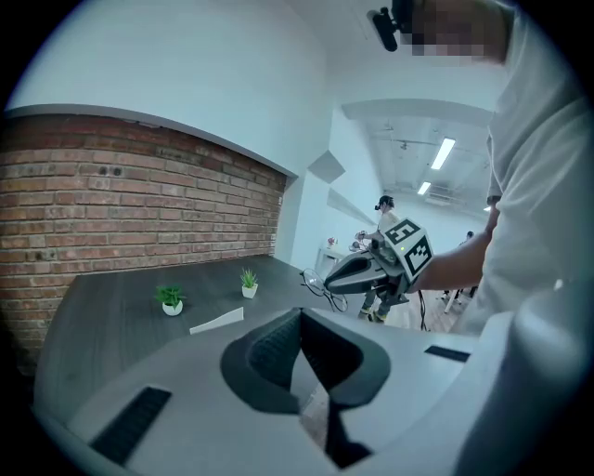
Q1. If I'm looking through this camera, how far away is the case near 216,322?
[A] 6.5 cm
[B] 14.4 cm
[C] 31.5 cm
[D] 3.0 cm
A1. [C]

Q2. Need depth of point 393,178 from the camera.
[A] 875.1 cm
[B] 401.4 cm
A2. [B]

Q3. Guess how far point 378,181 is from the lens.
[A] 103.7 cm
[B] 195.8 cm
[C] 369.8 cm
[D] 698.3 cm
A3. [C]

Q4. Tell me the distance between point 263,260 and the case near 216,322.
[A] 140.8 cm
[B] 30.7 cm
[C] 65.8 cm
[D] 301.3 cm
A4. [C]

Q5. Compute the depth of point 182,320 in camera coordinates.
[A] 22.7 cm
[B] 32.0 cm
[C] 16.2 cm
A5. [B]

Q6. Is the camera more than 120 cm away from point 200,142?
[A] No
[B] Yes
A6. [A]

